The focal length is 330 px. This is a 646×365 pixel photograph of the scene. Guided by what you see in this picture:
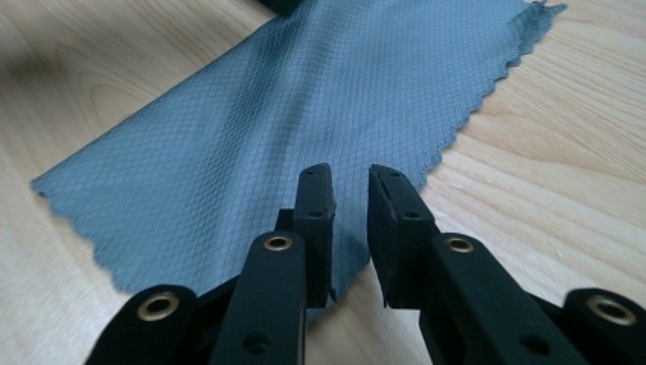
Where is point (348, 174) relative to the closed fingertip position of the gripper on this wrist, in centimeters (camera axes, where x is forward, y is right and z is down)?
(1.0, 0.1, -1.0)

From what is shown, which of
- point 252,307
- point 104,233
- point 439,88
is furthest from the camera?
point 439,88

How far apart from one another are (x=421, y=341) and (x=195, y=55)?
0.17m

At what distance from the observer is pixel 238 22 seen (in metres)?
0.19

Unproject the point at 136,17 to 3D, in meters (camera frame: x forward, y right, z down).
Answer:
(0.195, -0.111, -0.098)

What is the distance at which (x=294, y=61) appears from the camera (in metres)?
0.17

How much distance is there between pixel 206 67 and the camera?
0.17 m

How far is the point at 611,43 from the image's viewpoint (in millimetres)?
180

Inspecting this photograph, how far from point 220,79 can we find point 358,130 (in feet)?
0.23

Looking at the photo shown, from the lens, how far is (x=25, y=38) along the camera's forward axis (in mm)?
185

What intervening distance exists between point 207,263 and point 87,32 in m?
0.17

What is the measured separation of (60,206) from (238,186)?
2.78 inches

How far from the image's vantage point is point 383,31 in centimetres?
18.5

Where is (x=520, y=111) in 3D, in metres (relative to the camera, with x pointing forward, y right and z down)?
(0.154, 0.092, -0.033)

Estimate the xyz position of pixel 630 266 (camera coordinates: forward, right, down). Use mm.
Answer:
(115, 107, 30)

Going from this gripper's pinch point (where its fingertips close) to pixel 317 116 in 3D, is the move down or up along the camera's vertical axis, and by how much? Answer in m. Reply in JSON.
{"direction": "up", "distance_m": 0.037}

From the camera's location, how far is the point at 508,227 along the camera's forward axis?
0.404ft

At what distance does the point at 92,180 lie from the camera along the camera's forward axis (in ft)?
0.44

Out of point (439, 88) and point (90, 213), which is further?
point (439, 88)

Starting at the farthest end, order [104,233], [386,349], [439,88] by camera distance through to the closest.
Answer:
[439,88], [104,233], [386,349]

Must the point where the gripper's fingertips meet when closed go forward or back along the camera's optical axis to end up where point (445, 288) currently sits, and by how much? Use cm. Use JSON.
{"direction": "back", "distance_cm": 5.1}

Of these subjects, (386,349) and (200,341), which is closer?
(200,341)

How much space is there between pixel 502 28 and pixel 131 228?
213mm

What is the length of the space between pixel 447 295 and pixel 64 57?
218mm

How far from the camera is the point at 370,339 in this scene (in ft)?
0.34

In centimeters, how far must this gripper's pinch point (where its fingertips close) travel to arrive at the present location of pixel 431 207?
3.7

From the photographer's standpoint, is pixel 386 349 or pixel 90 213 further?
pixel 90 213
